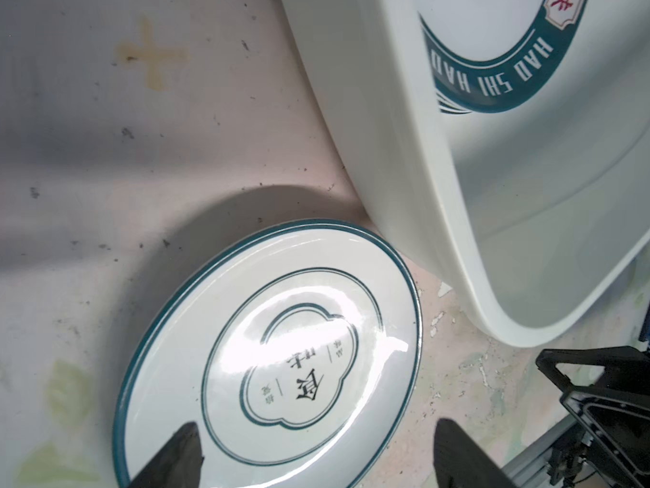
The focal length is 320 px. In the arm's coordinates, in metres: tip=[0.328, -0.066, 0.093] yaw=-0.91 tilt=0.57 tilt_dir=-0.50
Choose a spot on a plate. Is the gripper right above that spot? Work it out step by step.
Plate: pixel (278, 352)
Spot straight below the gripper: (231, 323)
Error right in the image ≈ 0.025 m
Error up in the image ≈ -0.023 m
Image right, in the arm's axes = (cos(yaw), sin(yaw)) = (cos(-0.91), sin(-0.91)) = (0.614, -0.790)
Image up, in the arm's axes = (-sin(yaw), cos(yaw)) = (0.790, 0.614)
Move = error right × image right + error up × image up = 0.025 × (0.614, -0.790) + (-0.023) × (0.790, 0.614) = (-0.003, -0.034) m
Goal = tip + move = (0.328, -0.066) + (-0.003, -0.034) = (0.325, -0.100) m
Length of the move = √((-0.003)² + (-0.034)²) = 0.034 m
Lined up (within 0.02 m)? 0.034 ≥ 0.02, so no
